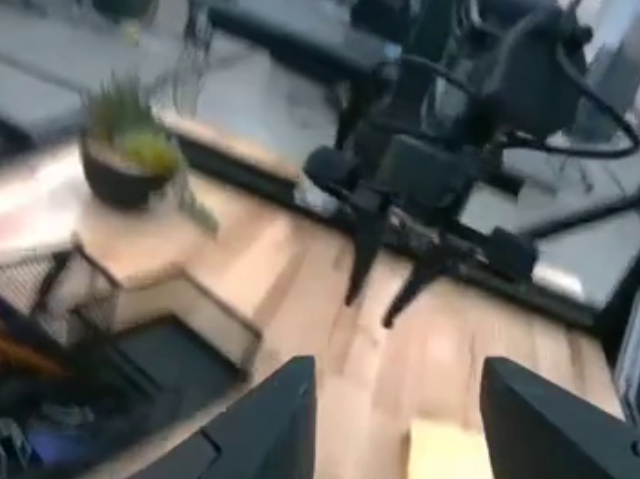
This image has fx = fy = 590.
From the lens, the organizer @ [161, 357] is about 45.1 centimetres away.
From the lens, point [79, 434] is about 36.0 centimetres away.
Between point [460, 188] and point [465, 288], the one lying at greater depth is point [465, 288].
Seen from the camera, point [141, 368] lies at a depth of 42.1 centimetres.
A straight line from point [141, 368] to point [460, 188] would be 26.0 centimetres long.
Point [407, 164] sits 42.1 centimetres from the camera.
